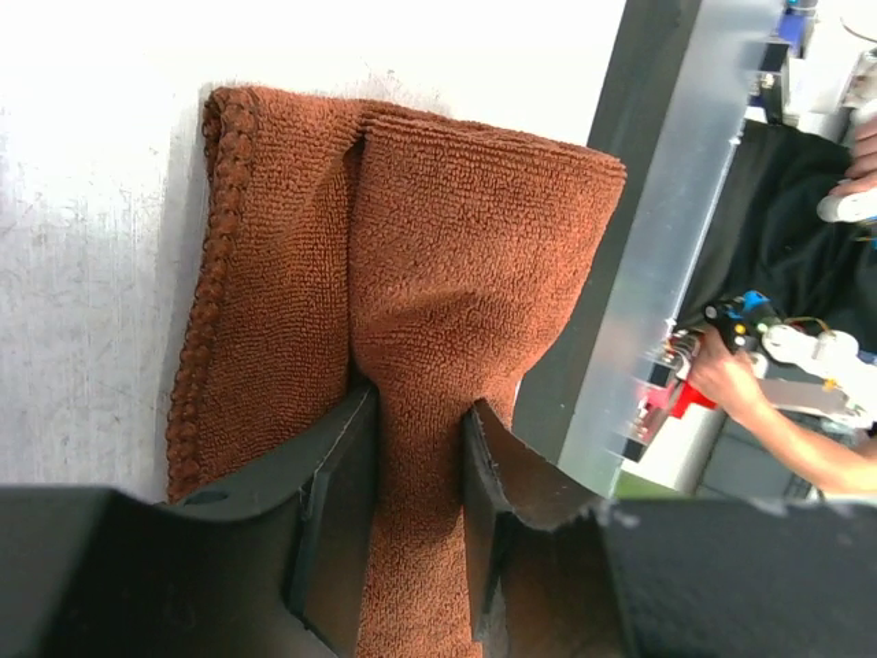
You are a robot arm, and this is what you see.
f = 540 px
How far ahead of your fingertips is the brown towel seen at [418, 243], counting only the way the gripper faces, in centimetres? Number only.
1.1
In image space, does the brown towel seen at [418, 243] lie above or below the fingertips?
above
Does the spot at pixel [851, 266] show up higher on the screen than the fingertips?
yes
